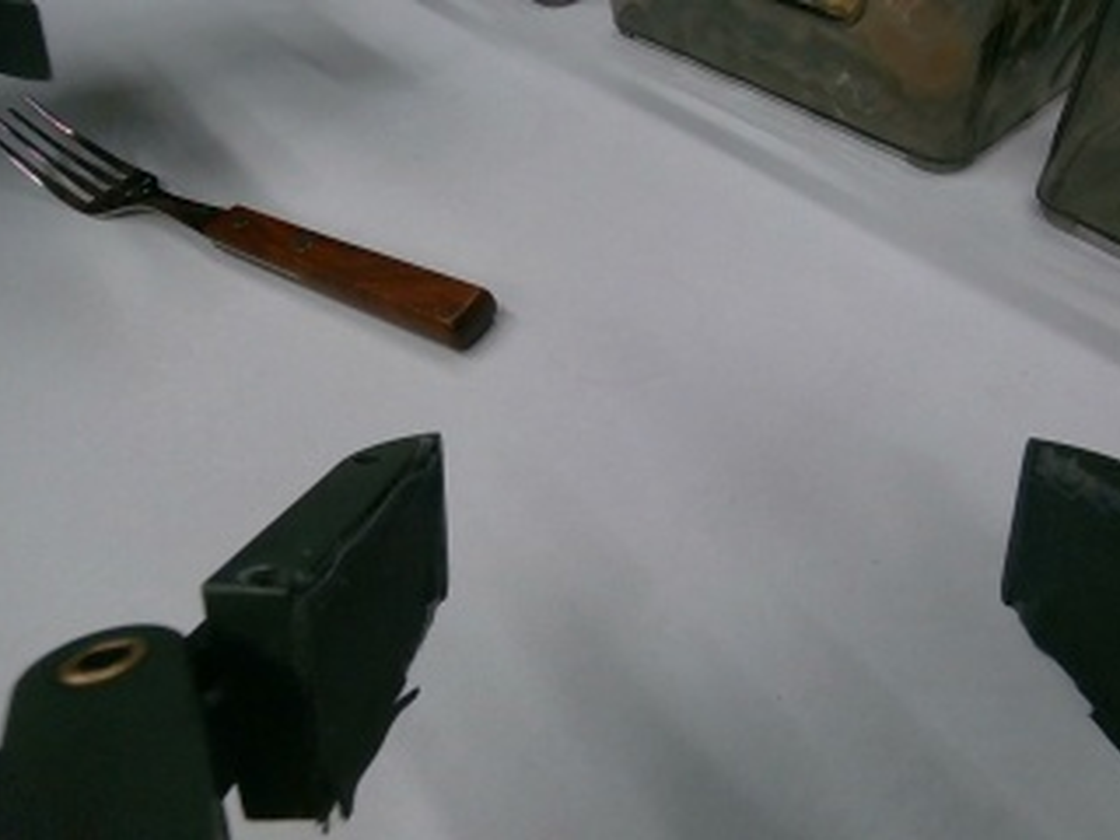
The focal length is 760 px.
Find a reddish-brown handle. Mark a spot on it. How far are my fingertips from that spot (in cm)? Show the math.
Where the fingertips would meet: pixel (710, 464), depth ~ 11.2 cm
Reddish-brown handle: pixel (425, 302), depth ~ 18.5 cm
Forward = object depth - fingertip depth = 18.5 - 11.2 = 7.3 cm
Right of the fingertips ~ -6.4 cm
Down from the fingertips ~ -3.5 cm
Straight-line distance = sqrt(forward**2 + right**2 + down**2) = sqrt(7.3**2 + (-6.4)**2 + (-3.5)**2) = 10.3 cm
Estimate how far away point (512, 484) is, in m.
0.159
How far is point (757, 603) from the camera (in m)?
0.136
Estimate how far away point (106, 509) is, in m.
0.169
